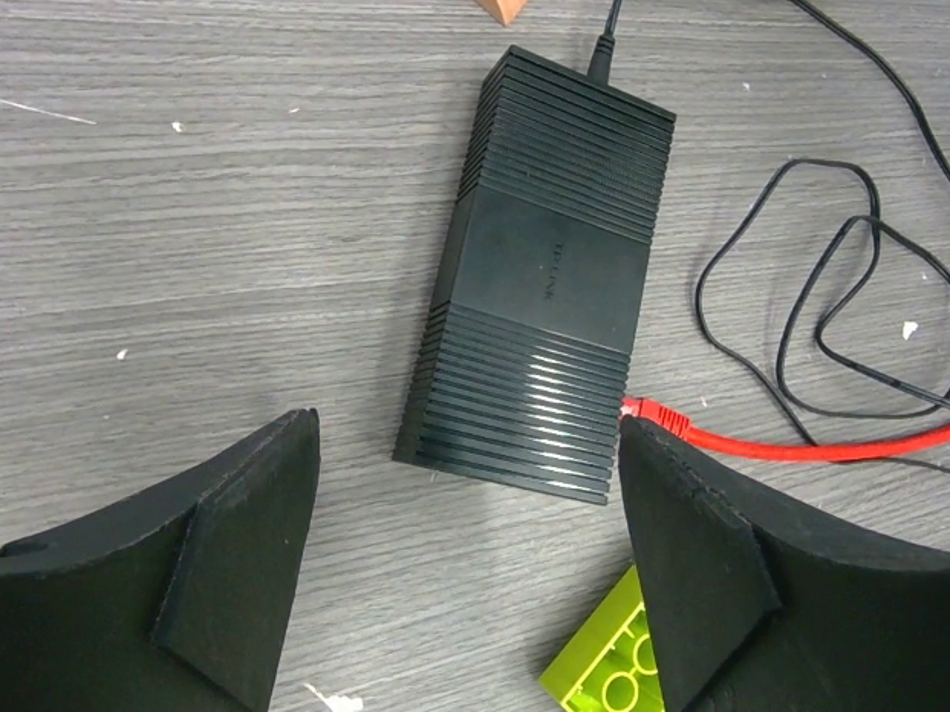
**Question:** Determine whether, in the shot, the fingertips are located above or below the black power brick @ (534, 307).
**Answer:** below

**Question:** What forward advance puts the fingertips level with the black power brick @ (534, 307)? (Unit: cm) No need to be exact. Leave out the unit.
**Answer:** 6

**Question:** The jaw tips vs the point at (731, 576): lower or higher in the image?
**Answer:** higher

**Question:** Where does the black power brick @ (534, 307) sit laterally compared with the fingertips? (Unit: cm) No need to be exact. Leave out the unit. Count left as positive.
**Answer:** -2

